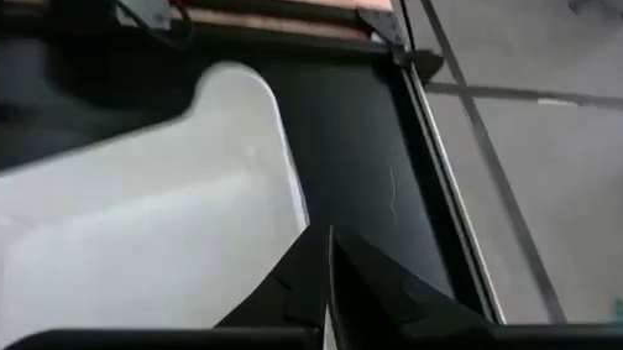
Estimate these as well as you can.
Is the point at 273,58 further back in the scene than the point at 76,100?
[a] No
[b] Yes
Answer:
b
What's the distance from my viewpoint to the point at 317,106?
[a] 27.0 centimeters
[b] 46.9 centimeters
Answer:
b
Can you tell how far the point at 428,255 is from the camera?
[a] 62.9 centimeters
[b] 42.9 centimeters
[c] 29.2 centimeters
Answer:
b
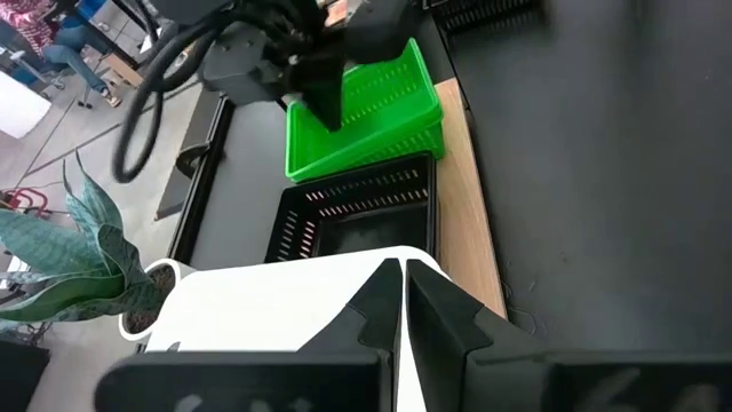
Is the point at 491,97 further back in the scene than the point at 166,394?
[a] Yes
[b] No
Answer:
a
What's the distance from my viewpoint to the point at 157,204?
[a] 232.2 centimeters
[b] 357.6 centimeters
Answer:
a
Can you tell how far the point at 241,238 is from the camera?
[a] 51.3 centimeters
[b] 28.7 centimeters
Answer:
a
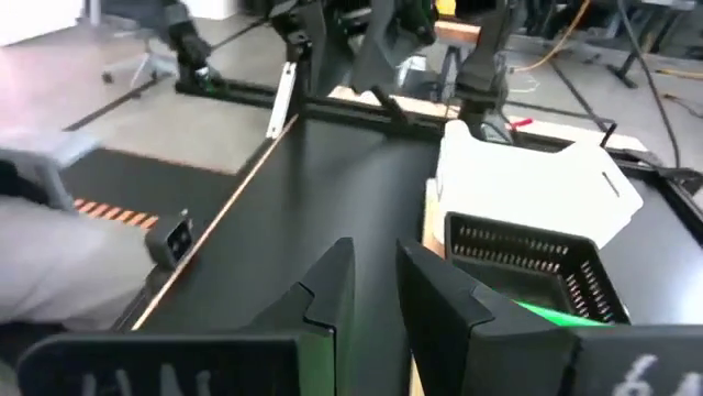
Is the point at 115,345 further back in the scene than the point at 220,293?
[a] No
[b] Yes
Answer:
a
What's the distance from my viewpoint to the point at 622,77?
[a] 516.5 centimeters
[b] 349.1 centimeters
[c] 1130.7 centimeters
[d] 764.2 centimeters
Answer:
b
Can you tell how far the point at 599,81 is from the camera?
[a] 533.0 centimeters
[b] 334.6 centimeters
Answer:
b
